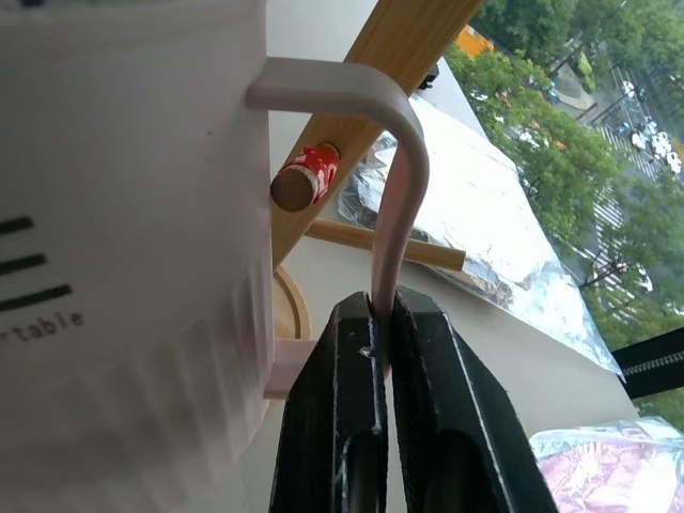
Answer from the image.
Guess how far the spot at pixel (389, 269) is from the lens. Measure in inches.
Somewhere near 3.2 in.
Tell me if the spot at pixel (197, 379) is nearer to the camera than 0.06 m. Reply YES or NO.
NO
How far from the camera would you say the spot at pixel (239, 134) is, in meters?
Depth: 0.067 m.
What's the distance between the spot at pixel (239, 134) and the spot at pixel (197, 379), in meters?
About 0.050 m.
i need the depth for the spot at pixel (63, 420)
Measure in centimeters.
Approximately 7.2 cm.
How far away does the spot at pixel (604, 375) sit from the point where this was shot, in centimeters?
I'd estimate 39.7 cm.
